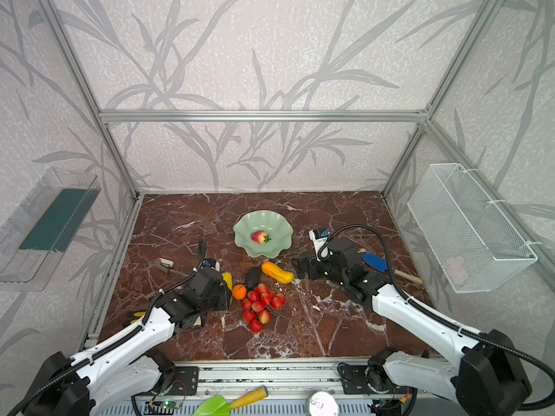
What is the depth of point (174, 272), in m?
0.982
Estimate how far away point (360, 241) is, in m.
1.069
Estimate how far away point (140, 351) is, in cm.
51.2
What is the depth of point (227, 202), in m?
1.209
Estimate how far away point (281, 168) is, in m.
1.189
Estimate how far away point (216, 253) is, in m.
1.032
